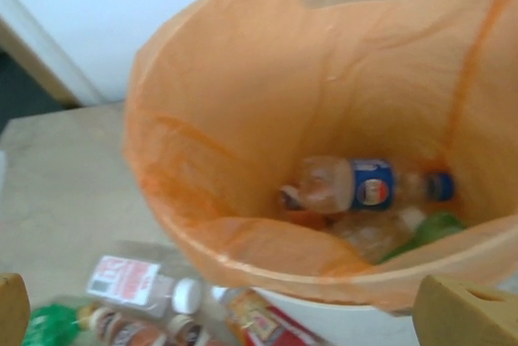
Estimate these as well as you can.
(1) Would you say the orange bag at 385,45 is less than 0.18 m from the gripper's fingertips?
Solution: No.
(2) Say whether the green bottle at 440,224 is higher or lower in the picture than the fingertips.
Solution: Higher.
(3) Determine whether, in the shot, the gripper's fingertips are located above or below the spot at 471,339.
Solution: Above.
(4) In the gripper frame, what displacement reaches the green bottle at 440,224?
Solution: Right by 0.196 m; down by 0.140 m; forward by 0.214 m.
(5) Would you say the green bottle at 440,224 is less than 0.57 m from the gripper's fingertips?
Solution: Yes.
